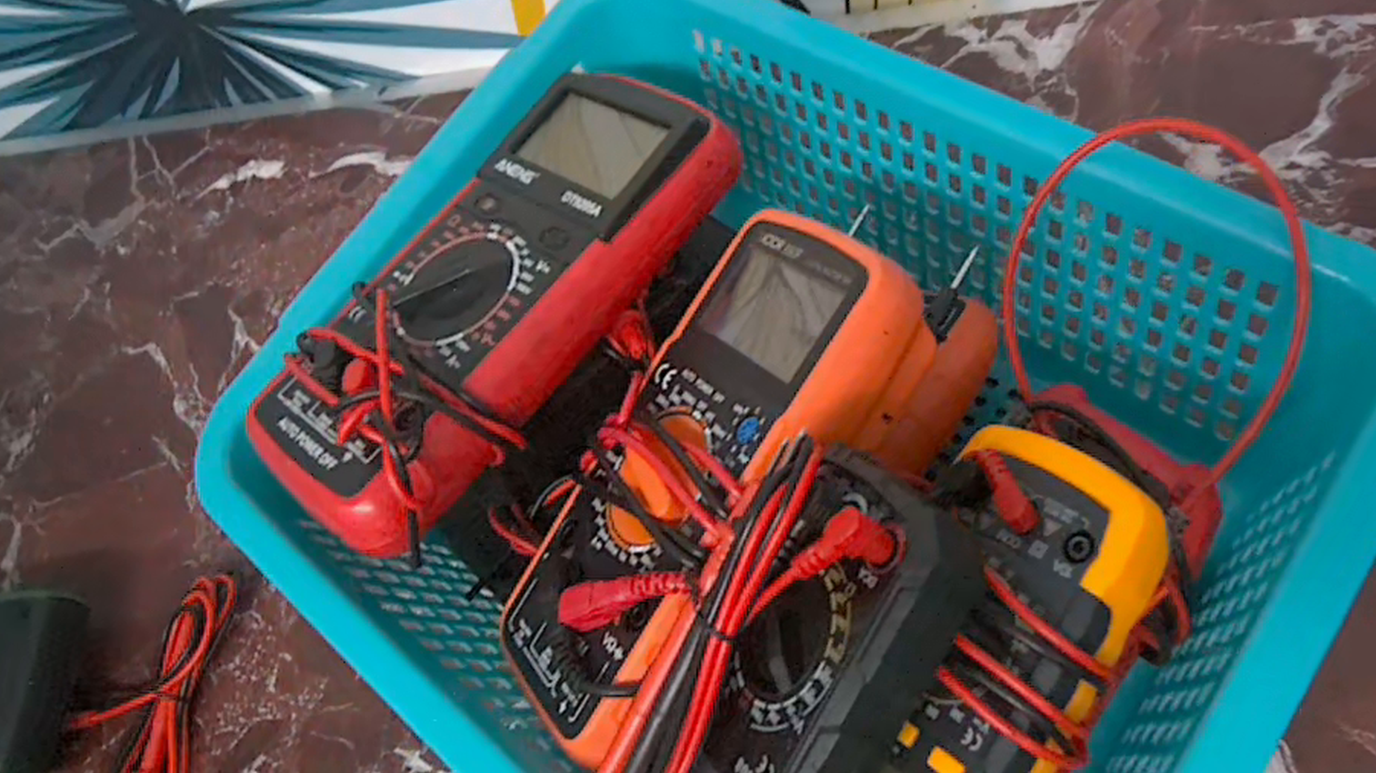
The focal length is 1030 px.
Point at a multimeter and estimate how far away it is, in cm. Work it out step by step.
Pixel: (406, 393)
Endpoints: (302, 504), (686, 102)
Span in the image = sqrt((686 - 302)^2 + (504 - 102)^2) = 556 px
Actual span: about 18.4 cm
Depth = focal length * actual span / span in the image = 1030 * 18.4 / 556 = 34.1 cm
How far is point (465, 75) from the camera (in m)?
0.603
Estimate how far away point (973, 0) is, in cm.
54.1
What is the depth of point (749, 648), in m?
0.289
